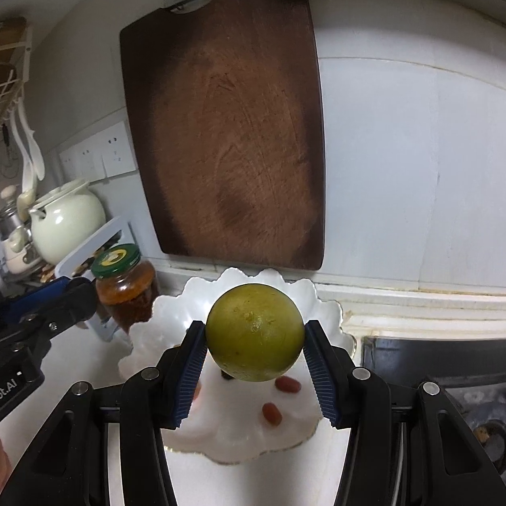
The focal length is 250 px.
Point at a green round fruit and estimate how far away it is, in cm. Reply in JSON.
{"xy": [254, 324], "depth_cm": 10.0}
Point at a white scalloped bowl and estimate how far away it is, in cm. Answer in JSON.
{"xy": [225, 426], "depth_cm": 23.7}
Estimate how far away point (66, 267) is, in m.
0.287
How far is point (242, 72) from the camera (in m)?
0.214
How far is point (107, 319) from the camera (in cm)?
37.0
